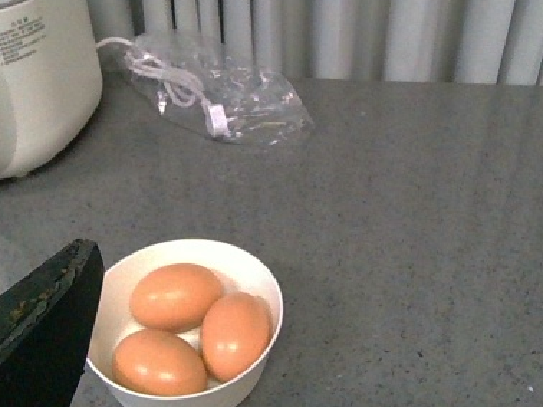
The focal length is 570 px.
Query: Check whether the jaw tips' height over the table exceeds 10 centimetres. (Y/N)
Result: Y
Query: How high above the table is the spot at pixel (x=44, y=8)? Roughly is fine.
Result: 15 centimetres
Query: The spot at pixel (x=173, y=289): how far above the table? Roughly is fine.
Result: 4 centimetres
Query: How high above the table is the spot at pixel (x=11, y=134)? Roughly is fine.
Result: 6 centimetres
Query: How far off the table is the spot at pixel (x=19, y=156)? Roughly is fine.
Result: 4 centimetres
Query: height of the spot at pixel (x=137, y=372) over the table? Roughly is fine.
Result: 4 centimetres
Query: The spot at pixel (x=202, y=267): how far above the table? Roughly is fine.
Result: 4 centimetres
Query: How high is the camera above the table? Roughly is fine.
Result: 31 centimetres
